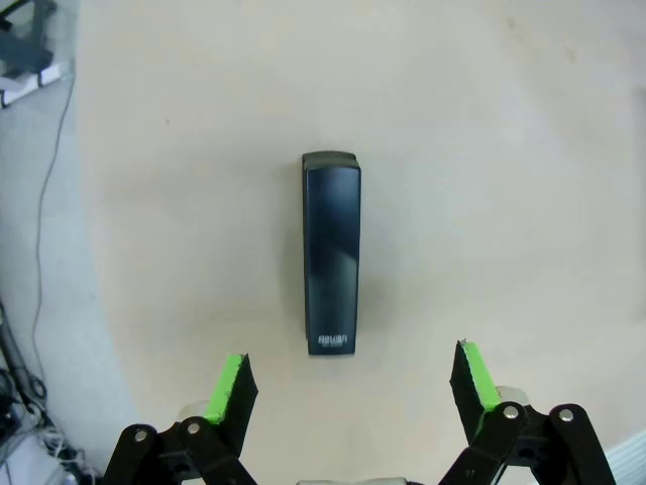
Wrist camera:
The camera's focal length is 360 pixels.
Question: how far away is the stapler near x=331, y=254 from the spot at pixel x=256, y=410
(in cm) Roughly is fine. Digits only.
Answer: 15

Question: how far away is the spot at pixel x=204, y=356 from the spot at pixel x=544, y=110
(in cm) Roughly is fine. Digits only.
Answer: 30

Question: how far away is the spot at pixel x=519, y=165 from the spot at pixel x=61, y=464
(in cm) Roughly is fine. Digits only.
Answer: 187

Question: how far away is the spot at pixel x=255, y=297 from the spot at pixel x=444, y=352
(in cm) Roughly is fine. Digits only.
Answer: 14

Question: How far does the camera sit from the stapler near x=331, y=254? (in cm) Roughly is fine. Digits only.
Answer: 18

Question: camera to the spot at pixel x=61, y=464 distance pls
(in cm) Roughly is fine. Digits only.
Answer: 112

